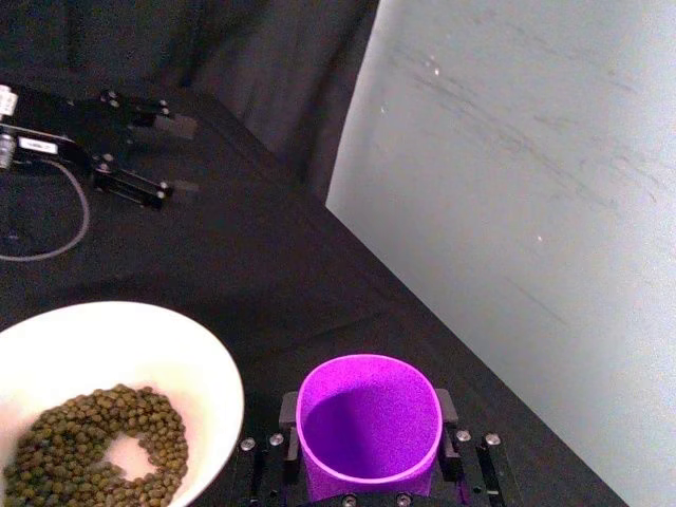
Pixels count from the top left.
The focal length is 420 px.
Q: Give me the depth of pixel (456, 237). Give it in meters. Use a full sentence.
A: The range from the camera to pixel (456, 237) is 0.769m.
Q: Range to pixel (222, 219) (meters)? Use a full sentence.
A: The distance from the camera to pixel (222, 219) is 0.489m.
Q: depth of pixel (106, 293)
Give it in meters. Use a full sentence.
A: Pixel (106, 293) appears at a camera distance of 0.356m.
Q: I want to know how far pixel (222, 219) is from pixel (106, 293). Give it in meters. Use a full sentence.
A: From pixel (222, 219) to pixel (106, 293) it is 0.165m.
